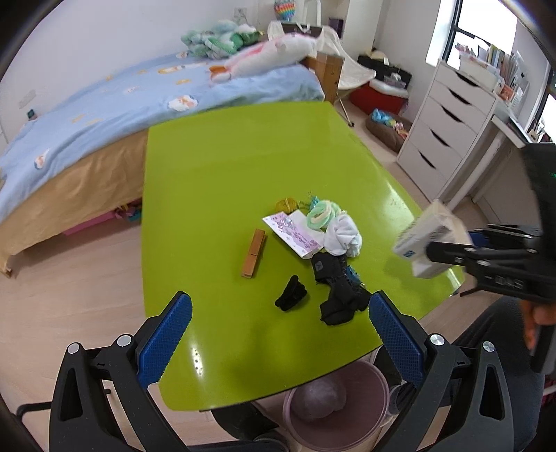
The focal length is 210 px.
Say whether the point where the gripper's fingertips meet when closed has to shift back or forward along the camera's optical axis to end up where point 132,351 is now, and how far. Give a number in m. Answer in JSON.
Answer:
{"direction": "back", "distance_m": 0.072}

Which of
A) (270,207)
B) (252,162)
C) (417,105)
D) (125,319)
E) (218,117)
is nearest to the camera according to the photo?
(270,207)

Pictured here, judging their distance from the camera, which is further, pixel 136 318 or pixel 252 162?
pixel 136 318

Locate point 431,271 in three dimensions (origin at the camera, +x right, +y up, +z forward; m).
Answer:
(0.150, -0.036, 0.173)

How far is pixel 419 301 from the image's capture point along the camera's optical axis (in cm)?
23.3

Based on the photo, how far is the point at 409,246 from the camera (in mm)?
177

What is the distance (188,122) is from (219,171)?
8.63 inches

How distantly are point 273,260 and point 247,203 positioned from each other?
0.319 feet

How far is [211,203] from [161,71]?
1.07 metres

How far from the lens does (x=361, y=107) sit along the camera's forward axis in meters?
1.43

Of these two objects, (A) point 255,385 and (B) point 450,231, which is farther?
(A) point 255,385

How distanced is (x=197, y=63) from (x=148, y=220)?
1055mm

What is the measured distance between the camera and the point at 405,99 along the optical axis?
1.25 metres

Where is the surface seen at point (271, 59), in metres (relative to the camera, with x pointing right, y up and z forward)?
(-0.027, 0.536, 0.489)

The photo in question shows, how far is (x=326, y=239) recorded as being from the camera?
0.23 metres

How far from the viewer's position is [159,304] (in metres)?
0.22

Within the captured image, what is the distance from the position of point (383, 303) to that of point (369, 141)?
4.379ft

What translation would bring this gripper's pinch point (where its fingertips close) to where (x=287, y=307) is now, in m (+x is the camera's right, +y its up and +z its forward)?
(0.008, -0.041, 0.086)

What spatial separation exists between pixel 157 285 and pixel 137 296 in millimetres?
482

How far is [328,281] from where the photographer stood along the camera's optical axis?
0.22 metres

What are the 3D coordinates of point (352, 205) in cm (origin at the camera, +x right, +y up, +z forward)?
(11.1, 4.6, 31.6)

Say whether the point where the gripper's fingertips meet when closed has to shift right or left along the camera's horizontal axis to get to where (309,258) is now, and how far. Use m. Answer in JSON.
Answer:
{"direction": "right", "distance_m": 0.032}

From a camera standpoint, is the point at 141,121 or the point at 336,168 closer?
the point at 336,168

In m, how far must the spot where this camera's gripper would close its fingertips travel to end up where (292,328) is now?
0.10

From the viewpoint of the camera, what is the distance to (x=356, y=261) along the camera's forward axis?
0.858 ft

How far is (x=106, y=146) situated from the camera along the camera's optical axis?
0.40 meters

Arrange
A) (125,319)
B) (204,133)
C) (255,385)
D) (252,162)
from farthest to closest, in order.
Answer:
1. (125,319)
2. (204,133)
3. (252,162)
4. (255,385)
